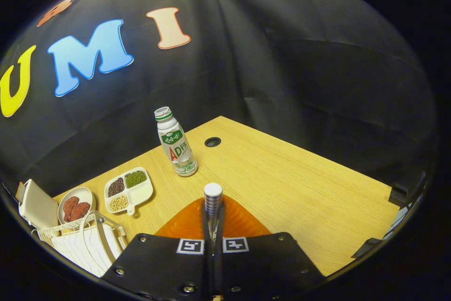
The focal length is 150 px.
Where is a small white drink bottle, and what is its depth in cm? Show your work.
Location: (176, 143)
Endpoints: (162, 147), (186, 137)
Span in pixels = sqrt((186 - 162)**2 + (147 - 137)**2) = 26 px
Real span ~ 5.7 cm
Depth = focal length * real span / span in pixels = 150 * 5.7 / 26 = 32.9 cm
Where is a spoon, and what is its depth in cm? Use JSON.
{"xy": [213, 201], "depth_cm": 10.5}
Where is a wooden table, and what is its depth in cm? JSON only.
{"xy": [295, 188], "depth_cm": 27.3}
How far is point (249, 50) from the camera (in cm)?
67.1
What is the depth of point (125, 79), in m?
0.52
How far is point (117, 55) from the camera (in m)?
0.46
